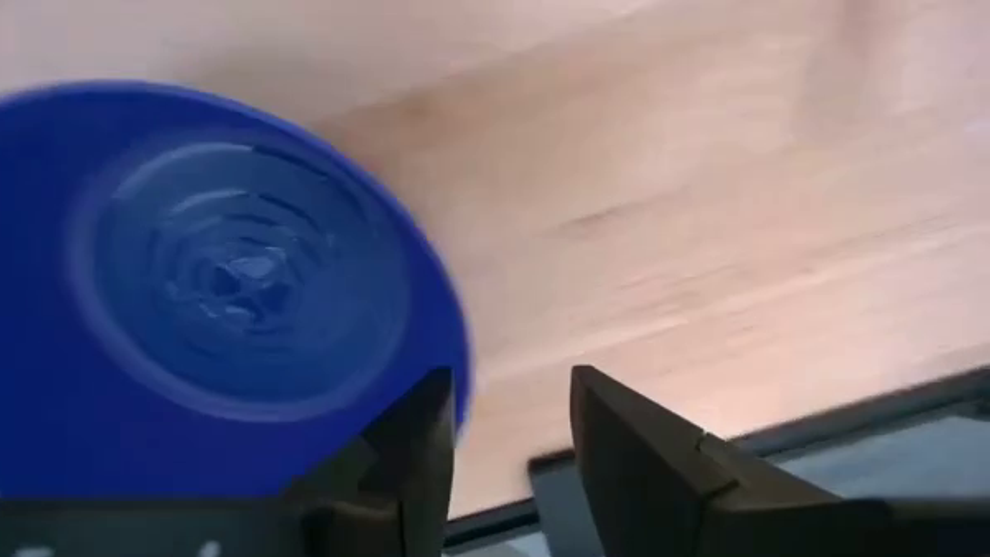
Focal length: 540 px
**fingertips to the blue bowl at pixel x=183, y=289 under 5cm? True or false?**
False.

